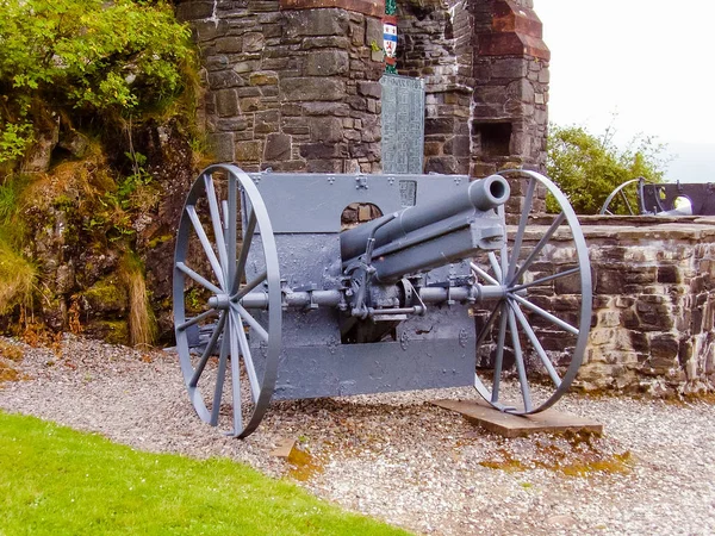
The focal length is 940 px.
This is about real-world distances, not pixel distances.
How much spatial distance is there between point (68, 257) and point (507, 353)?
3.94 m

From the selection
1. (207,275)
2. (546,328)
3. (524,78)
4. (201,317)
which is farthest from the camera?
(524,78)

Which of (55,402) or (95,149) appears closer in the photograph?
(55,402)

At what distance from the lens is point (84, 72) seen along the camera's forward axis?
8570 millimetres

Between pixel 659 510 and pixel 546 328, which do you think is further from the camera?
pixel 546 328

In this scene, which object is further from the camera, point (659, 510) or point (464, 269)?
point (464, 269)

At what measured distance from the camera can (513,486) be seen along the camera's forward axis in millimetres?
5289

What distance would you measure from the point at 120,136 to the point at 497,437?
5.10m

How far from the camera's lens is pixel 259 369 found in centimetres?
584

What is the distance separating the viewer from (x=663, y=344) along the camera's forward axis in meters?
7.48

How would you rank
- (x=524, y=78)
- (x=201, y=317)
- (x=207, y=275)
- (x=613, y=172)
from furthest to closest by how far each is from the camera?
(x=613, y=172), (x=524, y=78), (x=207, y=275), (x=201, y=317)

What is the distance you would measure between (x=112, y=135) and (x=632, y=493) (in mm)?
6061

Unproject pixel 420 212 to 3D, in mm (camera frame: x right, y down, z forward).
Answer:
(348, -308, 5230)

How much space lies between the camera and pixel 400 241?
5352 millimetres

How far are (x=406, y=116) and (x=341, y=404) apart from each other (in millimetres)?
6163

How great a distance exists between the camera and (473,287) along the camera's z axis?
20.1 ft

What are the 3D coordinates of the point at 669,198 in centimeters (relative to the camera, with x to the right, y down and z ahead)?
(419, -94, 1263)

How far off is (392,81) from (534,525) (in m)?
8.00

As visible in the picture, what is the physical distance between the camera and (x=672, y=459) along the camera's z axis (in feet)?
19.8

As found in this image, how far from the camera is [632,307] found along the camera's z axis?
7547 mm

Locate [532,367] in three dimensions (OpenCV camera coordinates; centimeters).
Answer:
(144, 82, 777)

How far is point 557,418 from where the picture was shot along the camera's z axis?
20.4 ft

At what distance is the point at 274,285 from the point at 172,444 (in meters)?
1.27
